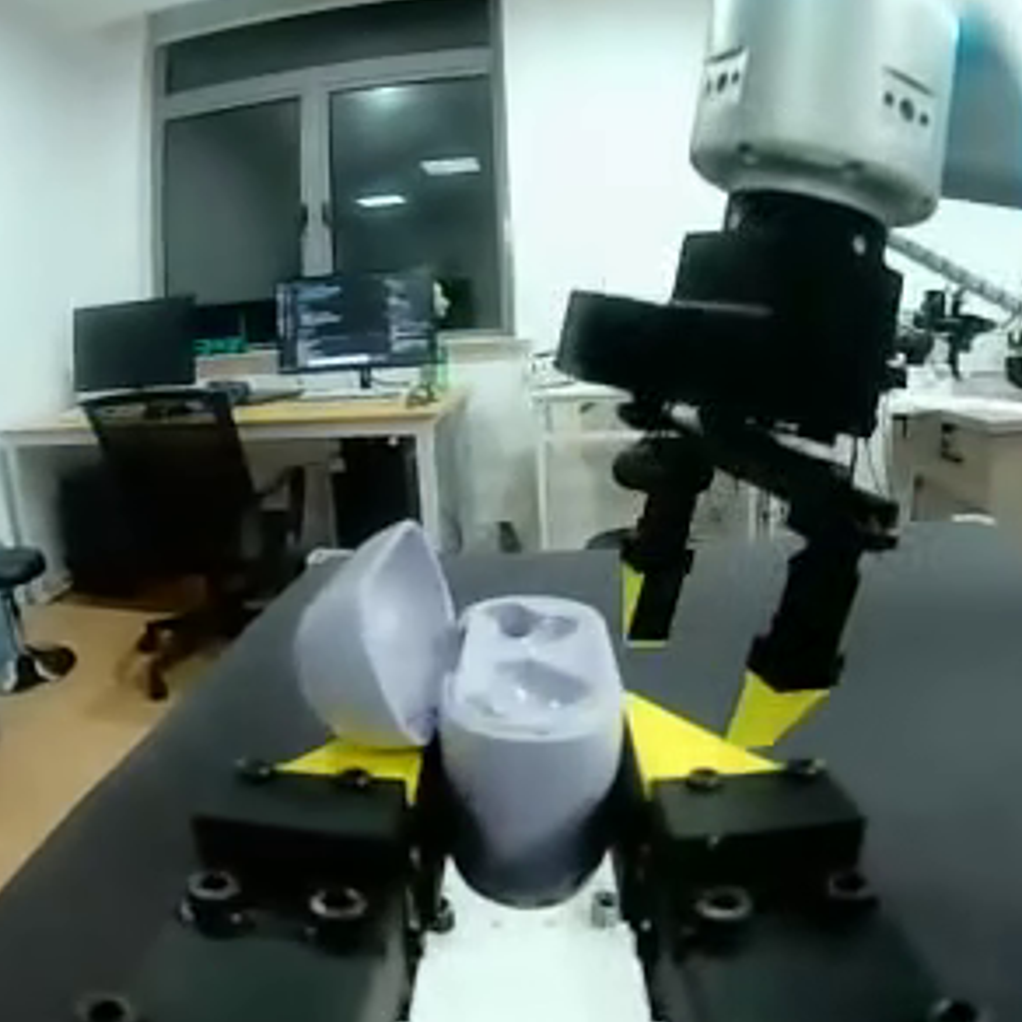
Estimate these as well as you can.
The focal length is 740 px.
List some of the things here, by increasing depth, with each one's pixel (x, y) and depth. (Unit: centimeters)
black office chair: [176, 463]; 175.2 cm
computer monitor: [362, 323]; 241.3 cm
computer monitor: [141, 344]; 252.0 cm

